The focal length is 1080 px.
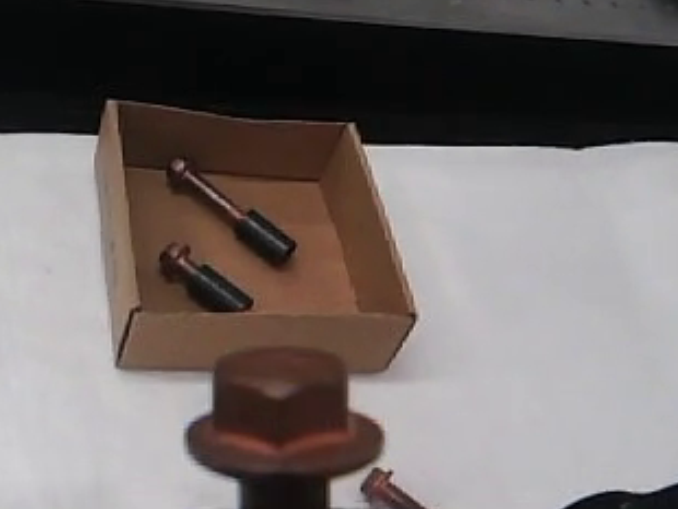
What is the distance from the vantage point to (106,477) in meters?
0.496

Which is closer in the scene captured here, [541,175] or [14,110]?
[14,110]

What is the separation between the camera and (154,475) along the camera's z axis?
505 mm

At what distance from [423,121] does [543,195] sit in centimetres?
10.1

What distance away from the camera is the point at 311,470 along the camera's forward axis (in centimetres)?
10.2

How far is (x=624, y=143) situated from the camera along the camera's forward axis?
838 mm

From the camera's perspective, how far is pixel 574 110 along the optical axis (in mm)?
848

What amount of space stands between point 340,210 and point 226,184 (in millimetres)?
71

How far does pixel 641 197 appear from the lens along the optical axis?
2.564 feet

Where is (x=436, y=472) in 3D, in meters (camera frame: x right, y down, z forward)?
(0.050, 0.114, 0.561)

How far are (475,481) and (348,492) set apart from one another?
0.072 m

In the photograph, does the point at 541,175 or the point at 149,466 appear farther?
the point at 541,175

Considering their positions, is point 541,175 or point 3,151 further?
point 541,175

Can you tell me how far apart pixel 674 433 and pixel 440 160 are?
233 mm

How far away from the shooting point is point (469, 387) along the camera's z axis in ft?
1.999

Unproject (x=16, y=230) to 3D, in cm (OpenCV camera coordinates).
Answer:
(-17.5, -1.3, 57.7)

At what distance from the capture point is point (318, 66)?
2.412 feet
